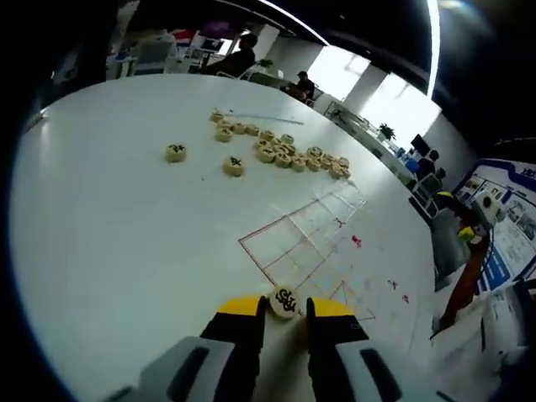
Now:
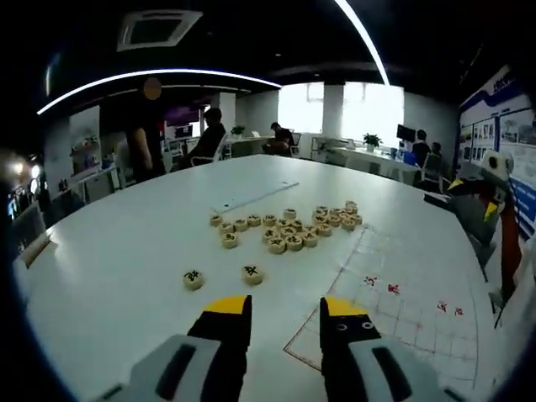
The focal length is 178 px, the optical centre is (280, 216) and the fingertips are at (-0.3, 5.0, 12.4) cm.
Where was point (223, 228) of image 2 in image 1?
[222, 124]
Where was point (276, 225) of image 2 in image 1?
[272, 141]
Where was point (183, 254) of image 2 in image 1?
[176, 132]
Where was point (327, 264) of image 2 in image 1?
[305, 190]
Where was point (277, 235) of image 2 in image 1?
[270, 147]
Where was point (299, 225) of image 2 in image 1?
[293, 150]
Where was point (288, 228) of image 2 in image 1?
[281, 147]
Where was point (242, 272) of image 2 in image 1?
[226, 160]
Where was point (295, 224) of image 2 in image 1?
[290, 147]
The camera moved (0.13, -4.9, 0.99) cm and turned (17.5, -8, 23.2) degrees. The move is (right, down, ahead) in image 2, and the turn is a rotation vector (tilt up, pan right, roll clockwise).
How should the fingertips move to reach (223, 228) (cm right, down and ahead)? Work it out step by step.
In image 1: (222, 124)
Lens distortion: too large to triangulate
Depth ≈ 29.6 cm
Right of the camera ≈ -9.9 cm
Down from the camera ≈ 2.0 cm
From the fingertips = (right, down, depth) - fingertips = (-9.9, 2.0, 29.6) - (-0.3, 5.0, 12.4) = (-9.6, -3.0, 17.2) cm
Between the fingers? no
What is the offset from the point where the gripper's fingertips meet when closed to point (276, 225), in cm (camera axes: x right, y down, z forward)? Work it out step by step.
In image 1: (272, 141)
Lens distortion: too large to triangulate
Depth ≈ 31.7 cm
Right of the camera = (x - centre x) * depth / focal length = (276 - 280) * 31.7 / 178 = -0.7 cm
Down from the camera = (y - centre y) * depth / focal length = (225 - 216) * 31.7 / 178 = 1.6 cm
From the fingertips = (right, down, depth) - fingertips = (-0.7, 1.6, 31.7) - (-0.3, 5.0, 12.4) = (-0.4, -3.4, 19.3) cm
Between the fingers? no
